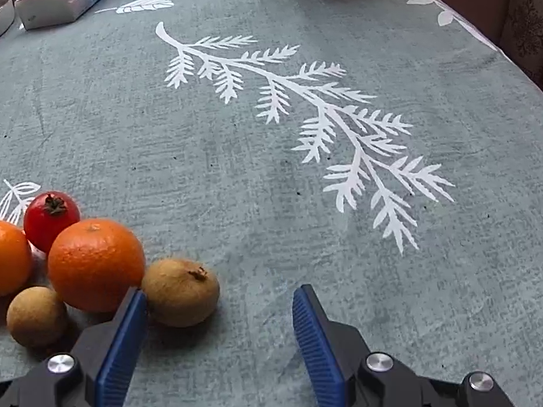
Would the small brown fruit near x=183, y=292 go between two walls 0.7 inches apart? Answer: No.
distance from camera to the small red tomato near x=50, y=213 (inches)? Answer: 5.8 inches.
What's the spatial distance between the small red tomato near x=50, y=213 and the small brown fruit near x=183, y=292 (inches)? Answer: 2.9 inches.
